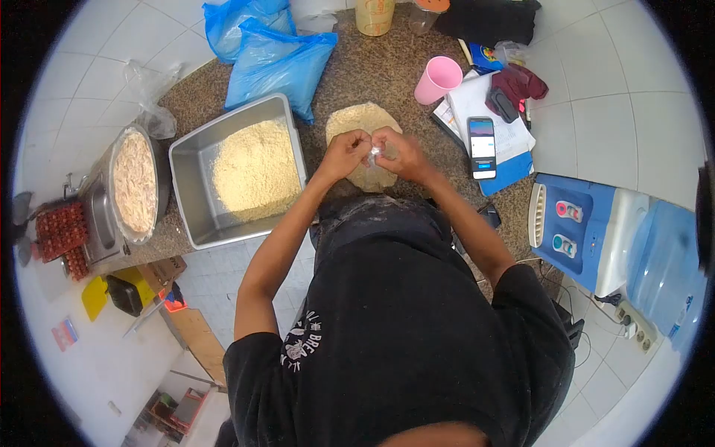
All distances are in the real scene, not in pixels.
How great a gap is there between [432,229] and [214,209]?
0.621 metres

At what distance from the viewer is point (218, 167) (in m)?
0.568

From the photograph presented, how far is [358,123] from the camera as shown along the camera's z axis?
506mm

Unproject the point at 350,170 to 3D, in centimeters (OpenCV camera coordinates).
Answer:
(-2.4, -9.2, 43.4)

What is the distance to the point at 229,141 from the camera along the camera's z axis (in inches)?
21.62

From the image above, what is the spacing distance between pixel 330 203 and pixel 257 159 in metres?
0.228

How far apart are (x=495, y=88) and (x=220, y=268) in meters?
2.026

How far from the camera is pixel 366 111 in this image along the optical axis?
0.496 meters

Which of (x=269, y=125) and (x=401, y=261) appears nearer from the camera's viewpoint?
(x=401, y=261)

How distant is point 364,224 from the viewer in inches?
17.20

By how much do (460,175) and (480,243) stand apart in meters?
0.262

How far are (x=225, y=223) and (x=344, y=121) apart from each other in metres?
0.457

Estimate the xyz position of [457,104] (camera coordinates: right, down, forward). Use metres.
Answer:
(0.240, -0.293, 0.499)

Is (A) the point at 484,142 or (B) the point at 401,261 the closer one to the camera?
(B) the point at 401,261

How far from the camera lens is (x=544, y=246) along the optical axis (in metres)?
0.588

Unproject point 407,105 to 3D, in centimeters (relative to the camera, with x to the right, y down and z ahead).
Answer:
(11.6, -29.8, 54.4)

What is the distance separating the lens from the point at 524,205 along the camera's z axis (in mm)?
611

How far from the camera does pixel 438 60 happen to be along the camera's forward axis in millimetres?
362

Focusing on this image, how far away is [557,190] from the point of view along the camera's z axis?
479 millimetres

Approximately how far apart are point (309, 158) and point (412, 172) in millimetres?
288
